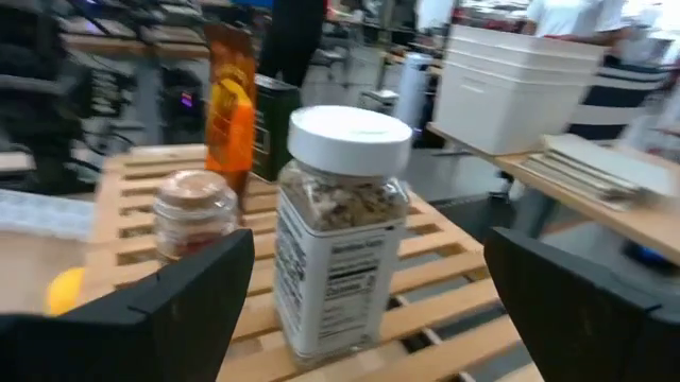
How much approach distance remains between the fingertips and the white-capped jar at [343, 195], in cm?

1.4

